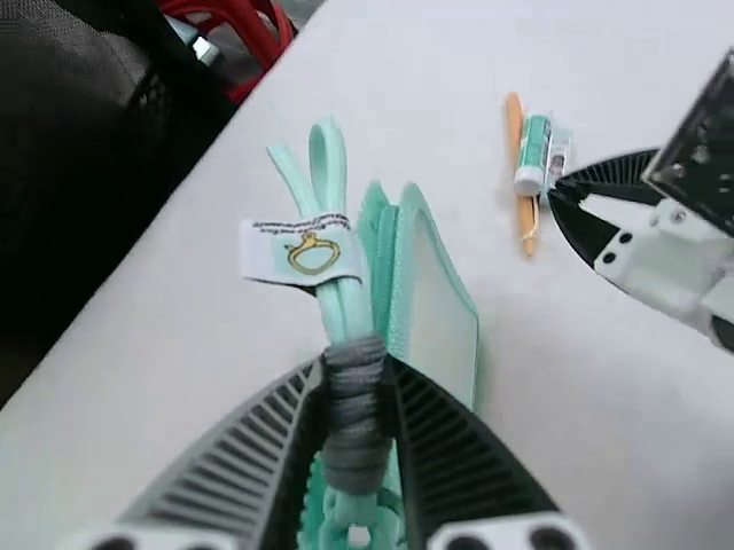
In this image, the depth of the orange pen at pixel (526, 219) is roughly 37.9 cm.
Seen from the camera, the green-and-white tube at pixel (533, 150) lies at a depth of 38.0 cm.
As for the spot at (591, 237) and the spot at (574, 368), the farther away is the spot at (574, 368).
distance from the orange pen at pixel (526, 219) to the green-and-white tube at pixel (533, 150) is roughly 5.1 cm
Of the spot at (720, 523) and the spot at (602, 31), the more remote from the camera is the spot at (602, 31).
Judging by eye, the spot at (400, 400) is 11.6 cm from the camera.
Measured from the camera, the farther of the spot at (357, 458) and the spot at (195, 81) is the spot at (195, 81).
The straight-line distance between the spot at (357, 458) and the spot at (591, 237) is 16.1 cm.
